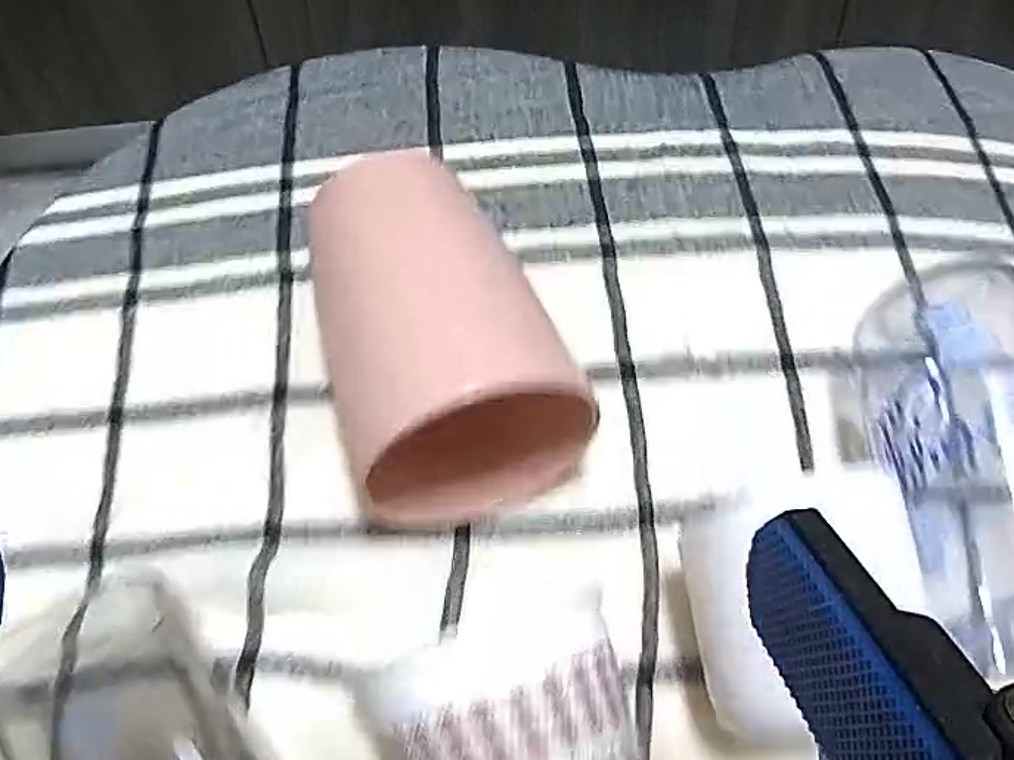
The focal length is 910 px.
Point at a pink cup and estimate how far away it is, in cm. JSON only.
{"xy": [437, 351], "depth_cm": 24.2}
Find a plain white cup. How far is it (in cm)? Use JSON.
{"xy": [725, 630], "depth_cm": 20.8}
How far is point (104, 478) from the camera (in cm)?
30.3
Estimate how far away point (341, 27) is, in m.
0.861
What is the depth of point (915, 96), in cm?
36.1
